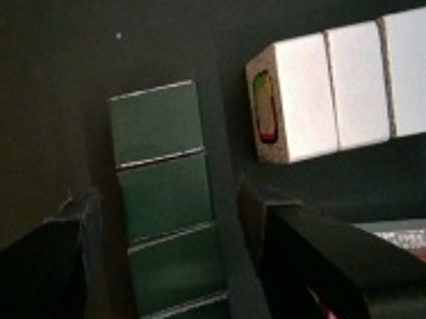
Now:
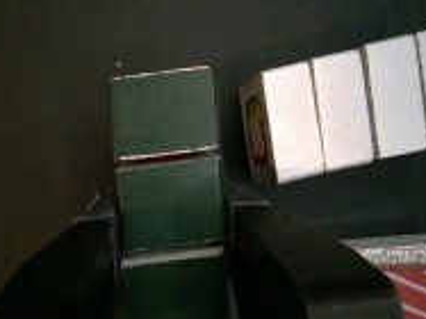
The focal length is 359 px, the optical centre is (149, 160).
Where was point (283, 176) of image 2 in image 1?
[294, 155]
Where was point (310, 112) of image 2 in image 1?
[325, 88]
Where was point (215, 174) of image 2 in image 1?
moved
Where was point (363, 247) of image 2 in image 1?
[373, 230]
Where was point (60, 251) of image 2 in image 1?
on the gripper
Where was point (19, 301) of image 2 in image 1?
on the gripper
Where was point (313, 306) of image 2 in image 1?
on the gripper
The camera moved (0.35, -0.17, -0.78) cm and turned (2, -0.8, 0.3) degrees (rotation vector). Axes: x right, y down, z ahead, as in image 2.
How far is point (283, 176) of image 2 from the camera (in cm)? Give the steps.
Match in image 1: (294, 155)
Lens distortion: small
Without the rotation = (294, 155) rotated by (-2, 0.8, -0.3) degrees = (300, 167)
Disparity in x = 300 - 283 = 17 px
Pixels from centre = 300 - 149 = 151 px
Depth = (focal length × move right - pixels from centre × move ahead) / disparity = (359 × 0.35 - 151 × (-0.78)) / 17 = (125.65 - (-117.78)) / 17 = 243.43 / 17 = 14.3 cm
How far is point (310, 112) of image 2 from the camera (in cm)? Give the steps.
Match in image 1: (325, 88)
Lens distortion: small, but non-square pixels can throw off triangulation
Estimated depth ≈ 13.7 cm
